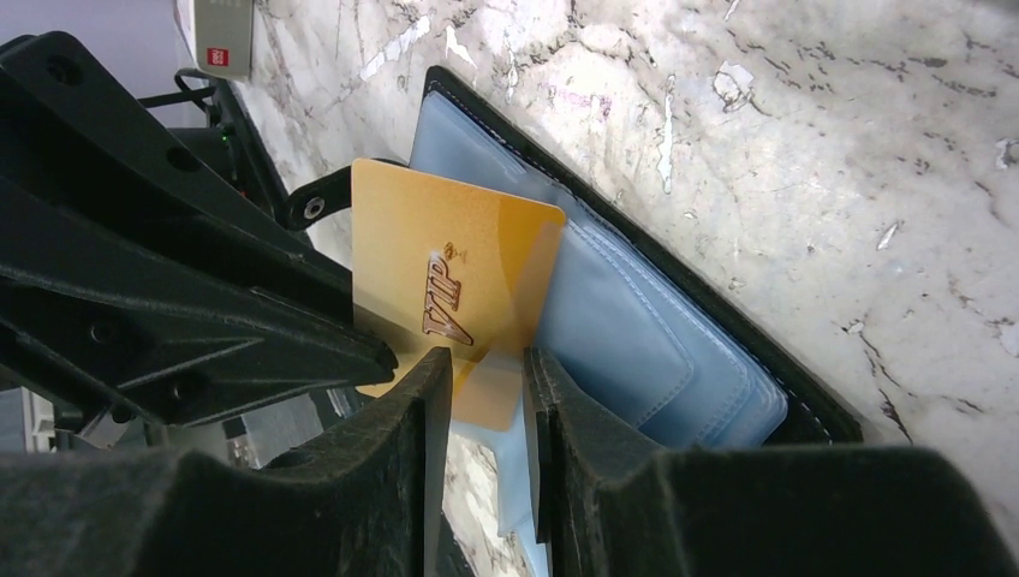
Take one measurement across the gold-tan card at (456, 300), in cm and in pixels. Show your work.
True span ≈ 5.3 cm
Edges: (354, 274), (539, 321)
Apparent span = √((539 - 354)² + (321 - 274)²) = 191 px
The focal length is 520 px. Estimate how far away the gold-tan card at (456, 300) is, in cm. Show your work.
Distance from the camera = focal length · true span / apparent span = 520 · 5.3 / 191 = 14.4 cm
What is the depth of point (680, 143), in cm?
10.7
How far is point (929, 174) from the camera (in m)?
0.076
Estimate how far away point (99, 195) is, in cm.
14.2
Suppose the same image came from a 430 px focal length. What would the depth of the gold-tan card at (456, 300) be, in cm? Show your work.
Distance from the camera = focal length · true span / apparent span = 430 · 5.3 / 191 = 11.9 cm
